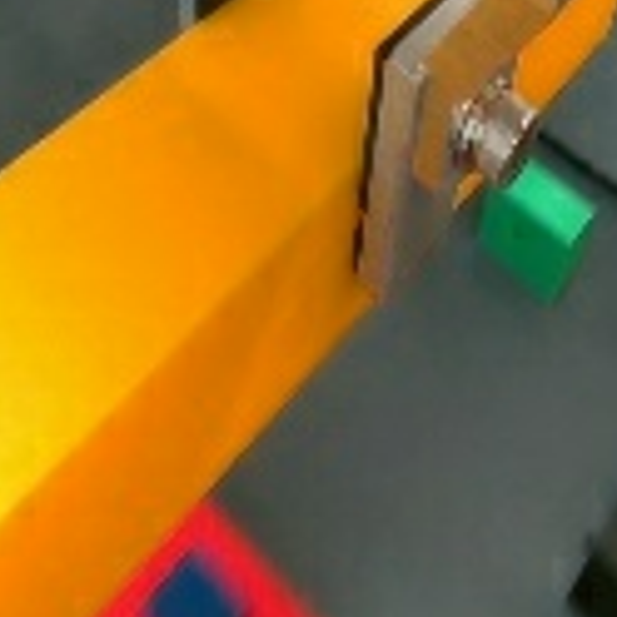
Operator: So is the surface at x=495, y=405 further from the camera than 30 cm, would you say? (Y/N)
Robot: Y
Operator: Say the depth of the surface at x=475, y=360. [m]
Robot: 0.501
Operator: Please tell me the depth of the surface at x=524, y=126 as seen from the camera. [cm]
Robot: 12.2
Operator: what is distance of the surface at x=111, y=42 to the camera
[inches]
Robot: 18.9
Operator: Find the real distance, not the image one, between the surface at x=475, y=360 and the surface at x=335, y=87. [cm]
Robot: 36.9
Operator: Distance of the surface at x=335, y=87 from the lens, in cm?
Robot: 15.0
